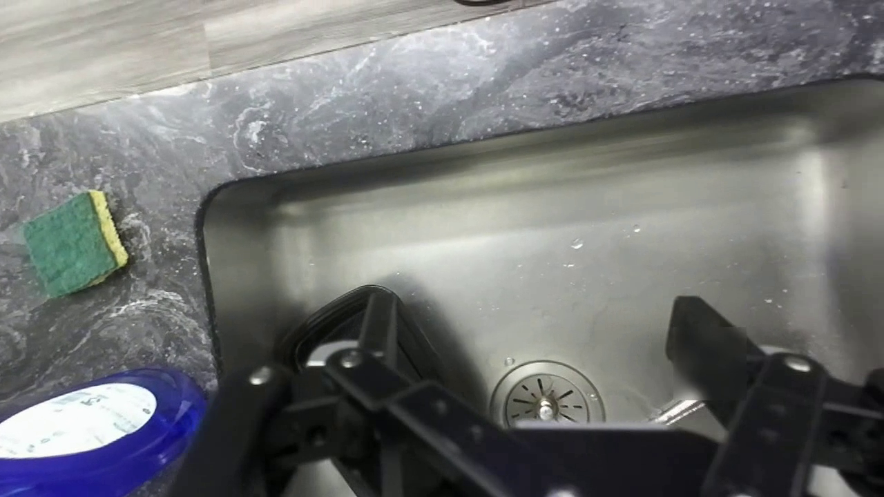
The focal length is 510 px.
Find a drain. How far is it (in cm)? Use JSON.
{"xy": [544, 392], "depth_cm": 51.9}
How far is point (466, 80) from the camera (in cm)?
37.2
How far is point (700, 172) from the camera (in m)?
0.460
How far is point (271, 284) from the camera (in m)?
0.547
